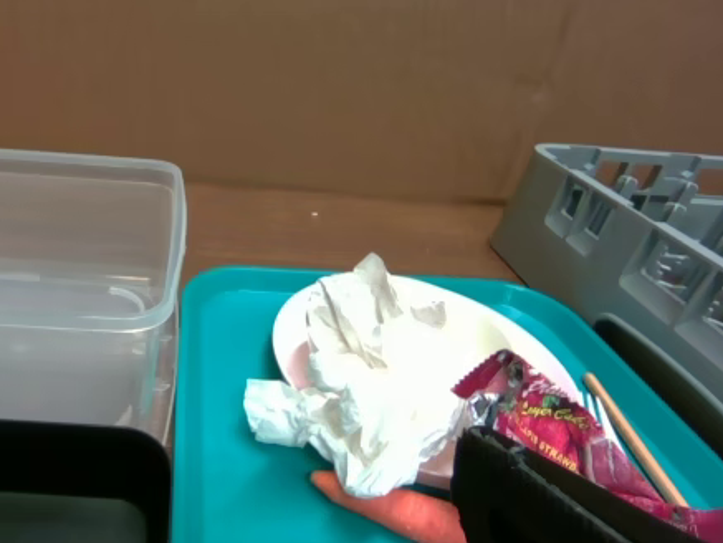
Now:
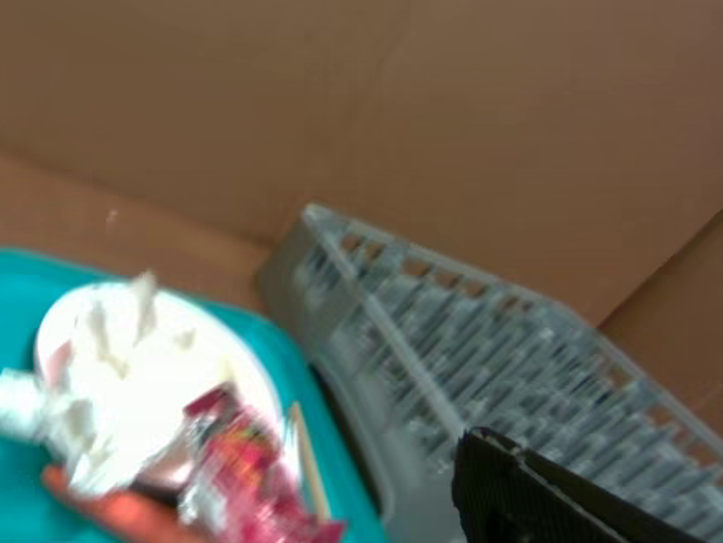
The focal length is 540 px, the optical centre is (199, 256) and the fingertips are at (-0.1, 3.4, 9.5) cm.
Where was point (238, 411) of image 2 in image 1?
[525, 383]
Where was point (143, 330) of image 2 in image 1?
[382, 314]
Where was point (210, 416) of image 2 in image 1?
[490, 394]
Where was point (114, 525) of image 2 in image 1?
[408, 526]
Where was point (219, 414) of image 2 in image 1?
[501, 390]
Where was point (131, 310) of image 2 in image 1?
[364, 296]
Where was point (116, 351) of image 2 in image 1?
[360, 341]
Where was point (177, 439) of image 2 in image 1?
[456, 425]
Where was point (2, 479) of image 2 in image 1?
[272, 488]
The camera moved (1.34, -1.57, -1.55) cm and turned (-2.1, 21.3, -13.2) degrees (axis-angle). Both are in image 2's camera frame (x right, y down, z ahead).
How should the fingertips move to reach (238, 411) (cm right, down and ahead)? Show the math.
Same point in image 1: (525, 383)
Lens distortion: small, but the shift is too small to rely on once the turn is undone
Estimated depth ≈ 29.0 cm
Right of the camera = (x - centre x) × depth / focal length = (238 - 199) × 29.0 / 540 = 2.1 cm
Down from the camera = (y - centre y) × depth / focal length = (411 - 256) × 29.0 / 540 = 8.3 cm
Offset = (right, down, depth) - fingertips = (2.1, 8.3, 29.0) - (-0.1, 3.4, 9.5) = (2.2, 4.9, 19.5) cm
Is that point where the fingertips would close? no
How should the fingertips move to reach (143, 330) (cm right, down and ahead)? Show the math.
Same point in image 1: (382, 314)
Lens distortion: small
Corrected for the turn = (382, 314) rotated by (2.1, -21.3, 13.2) degrees = (161, 307)
Disparity in y = 307 - 330 = -23 px
Pixels from centre = 307 - 256 = 51 px
Depth = (focal length × move down - pixels from centre × move ahead) / disparity = (540 × (-1.57) - 51 × (-1.55)) / (-23) = (-847.8 - (-79.05)) / (-23) = -768.75 / (-23) = 33.4 cm
Right of the camera = (x - centre x) × depth / focal length = (143 - 199) × 33.4 / 540 = -3.5 cm
Down from the camera = (y - centre y) × depth / focal length = (330 - 256) × 33.4 / 540 = 4.6 cm
Offset = (right, down, depth) - fingertips = (-3.5, 4.6, 33.4) - (-0.1, 3.4, 9.5) = (-3.4, 1.2, 23.9) cm
Is that point where the fingertips would close? no
